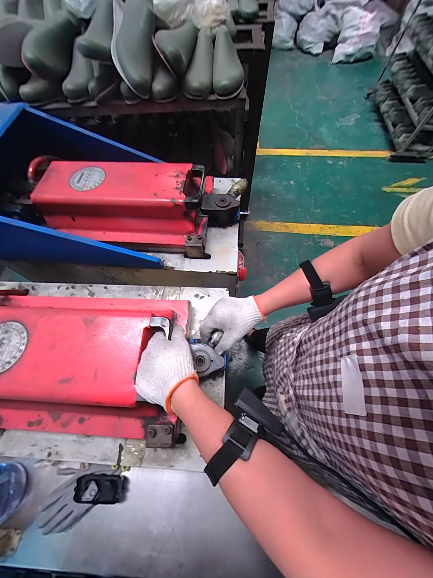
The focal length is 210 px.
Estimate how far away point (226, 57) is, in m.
0.586
